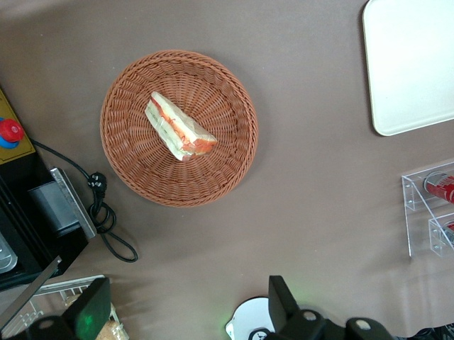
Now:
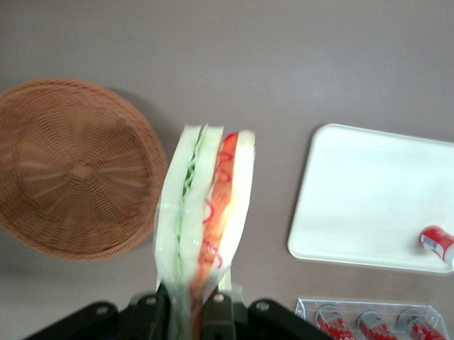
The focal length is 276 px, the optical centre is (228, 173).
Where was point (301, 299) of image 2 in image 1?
[405, 176]
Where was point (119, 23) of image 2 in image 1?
out of view
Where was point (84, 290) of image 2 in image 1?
[216, 232]
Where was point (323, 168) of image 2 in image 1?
[382, 43]
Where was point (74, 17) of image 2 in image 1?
[129, 8]
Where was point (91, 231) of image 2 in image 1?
[206, 178]
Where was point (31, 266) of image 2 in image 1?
[171, 226]
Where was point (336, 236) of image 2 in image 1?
[418, 101]
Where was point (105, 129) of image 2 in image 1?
[187, 88]
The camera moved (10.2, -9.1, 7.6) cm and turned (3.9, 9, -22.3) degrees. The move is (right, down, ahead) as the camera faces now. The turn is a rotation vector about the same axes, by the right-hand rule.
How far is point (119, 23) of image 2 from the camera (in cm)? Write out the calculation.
In image 1: out of view, so can't triangulate
Depth ≈ 42.3 cm
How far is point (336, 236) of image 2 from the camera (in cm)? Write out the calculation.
In image 1: (418, 101)
Lens distortion: small
Corrected for the turn = (418, 101) rotated by (-3.9, -9, 22.3) degrees = (368, 188)
Shift in y = 188 - 236 = -48 px
Pixels from centre = 188 - 173 = 15 px
Depth = (focal length × move down - pixels from centre × move ahead) / shift = (276 × (-9.1) - 15 × 7.6) / (-48) = (-2511.6 - 114) / (-48) = -2625.6 / (-48) = 54.7 cm
